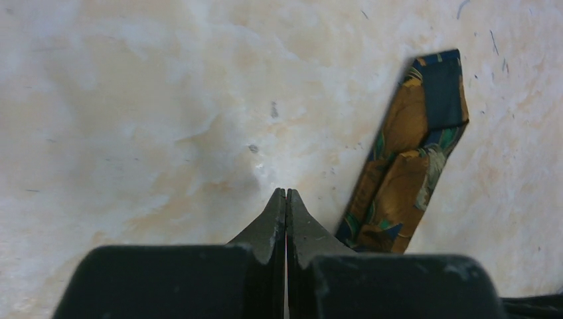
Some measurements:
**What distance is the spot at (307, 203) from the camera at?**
Approximately 18.5 cm

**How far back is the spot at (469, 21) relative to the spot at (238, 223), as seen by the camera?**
Approximately 7.2 cm

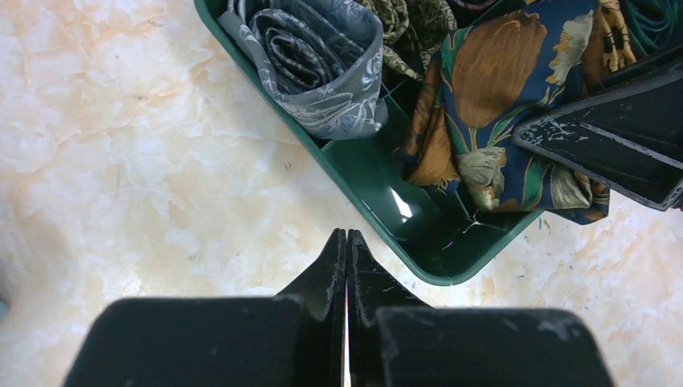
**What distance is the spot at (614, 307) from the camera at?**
Approximately 33.5 cm

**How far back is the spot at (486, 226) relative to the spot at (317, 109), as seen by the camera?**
Approximately 5.7 cm

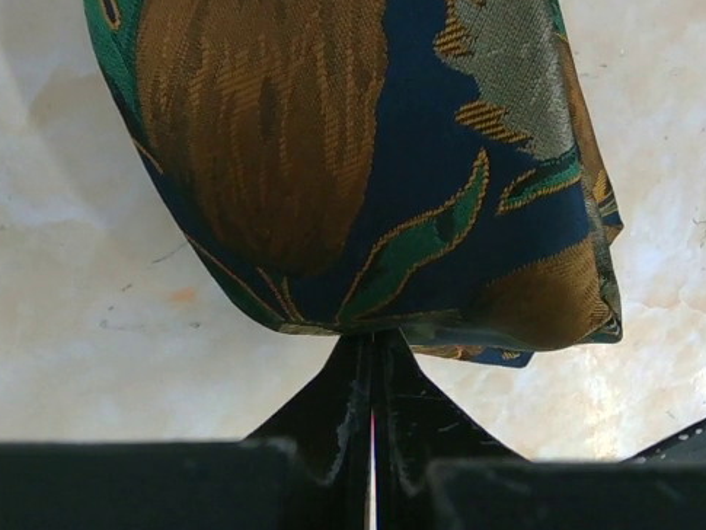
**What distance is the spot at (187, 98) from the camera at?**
Approximately 9.2 cm

